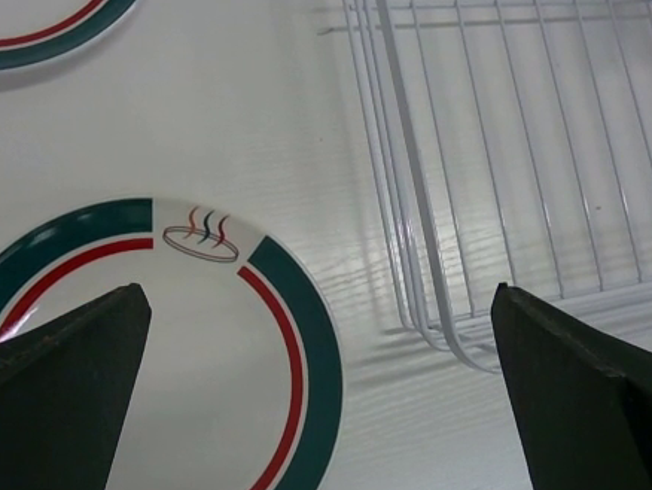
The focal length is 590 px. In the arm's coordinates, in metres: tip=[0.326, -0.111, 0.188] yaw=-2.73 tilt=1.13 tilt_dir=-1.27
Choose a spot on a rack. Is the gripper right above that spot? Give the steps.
Rack: pixel (581, 140)
Spot straight below the gripper: (251, 340)
Gap right in the image ≈ 0.221 m
Gap up in the image ≈ 0.136 m
Image right, in the arm's axes = (cos(yaw), sin(yaw)) = (cos(-2.73), sin(-2.73)) = (-0.916, -0.400)
Image up, in the arm's axes = (-sin(yaw), cos(yaw)) = (0.400, -0.916)
Move = gap right × image right + gap up × image up = 0.221 × (-0.916, -0.400) + 0.136 × (0.400, -0.916) = (-0.148, -0.213) m
New position = tip + move = (0.326, -0.111) + (-0.148, -0.213) = (0.178, -0.324) m
Distance to move = √((-0.148)² + (-0.213)²) = 0.259 m
Lined up (within 0.02 m)? 0.259 ≥ 0.02, so no
